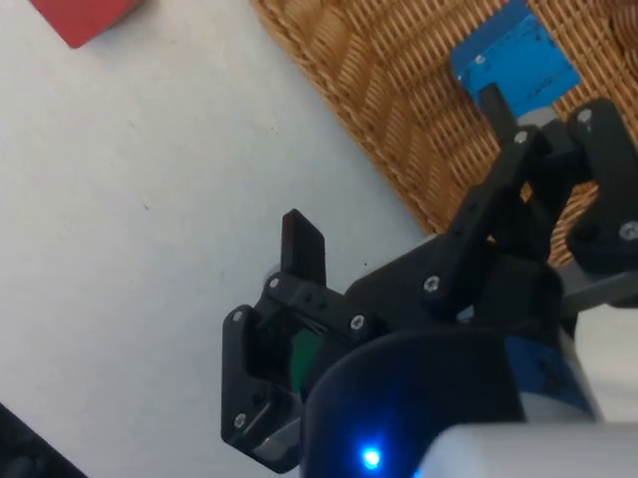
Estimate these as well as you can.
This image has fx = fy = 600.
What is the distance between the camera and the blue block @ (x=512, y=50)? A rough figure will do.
Roughly 331 mm.
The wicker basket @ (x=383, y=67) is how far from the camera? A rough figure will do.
It's roughly 394 mm from the lens.
